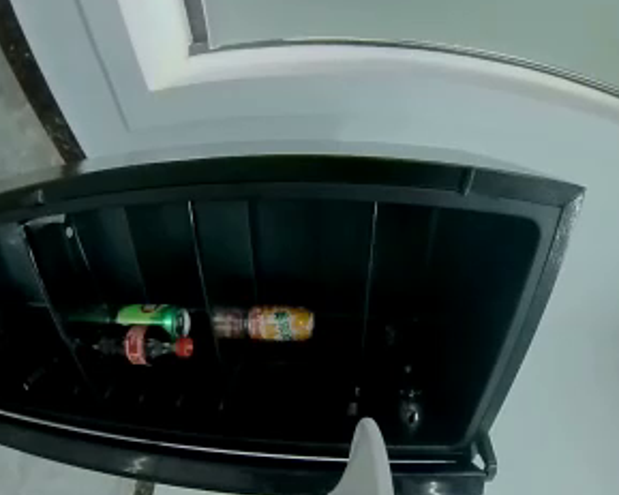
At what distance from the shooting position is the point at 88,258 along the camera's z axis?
63.9 centimetres

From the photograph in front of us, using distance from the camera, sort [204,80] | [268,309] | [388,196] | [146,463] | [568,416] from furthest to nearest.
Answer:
[568,416], [204,80], [268,309], [146,463], [388,196]

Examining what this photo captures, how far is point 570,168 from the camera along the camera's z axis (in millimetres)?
681

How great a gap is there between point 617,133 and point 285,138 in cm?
77.9

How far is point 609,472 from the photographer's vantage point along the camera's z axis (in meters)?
0.766

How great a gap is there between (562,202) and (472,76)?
572 millimetres

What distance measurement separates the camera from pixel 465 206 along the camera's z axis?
24.3 cm

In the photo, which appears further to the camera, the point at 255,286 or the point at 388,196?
the point at 255,286

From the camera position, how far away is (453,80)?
0.631 metres

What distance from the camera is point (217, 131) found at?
0.776m

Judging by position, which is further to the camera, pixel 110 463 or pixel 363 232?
pixel 363 232

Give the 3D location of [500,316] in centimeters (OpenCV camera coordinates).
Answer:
(19.4, 6.2, 29.1)

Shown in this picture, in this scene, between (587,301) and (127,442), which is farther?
(587,301)

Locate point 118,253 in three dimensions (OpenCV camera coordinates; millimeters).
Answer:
(-379, -2, 616)

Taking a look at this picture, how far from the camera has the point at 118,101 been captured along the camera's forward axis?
74.3 centimetres

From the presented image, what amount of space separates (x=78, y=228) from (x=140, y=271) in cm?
17.9

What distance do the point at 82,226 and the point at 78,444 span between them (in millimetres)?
417

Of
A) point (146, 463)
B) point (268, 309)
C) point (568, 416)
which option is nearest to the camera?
point (146, 463)

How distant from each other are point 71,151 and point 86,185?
2.620 ft

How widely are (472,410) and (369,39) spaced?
2.724 ft

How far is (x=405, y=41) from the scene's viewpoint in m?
0.751

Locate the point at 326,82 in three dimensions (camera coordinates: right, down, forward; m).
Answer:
(0.030, -0.343, 0.671)

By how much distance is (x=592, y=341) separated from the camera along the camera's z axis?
115.5cm
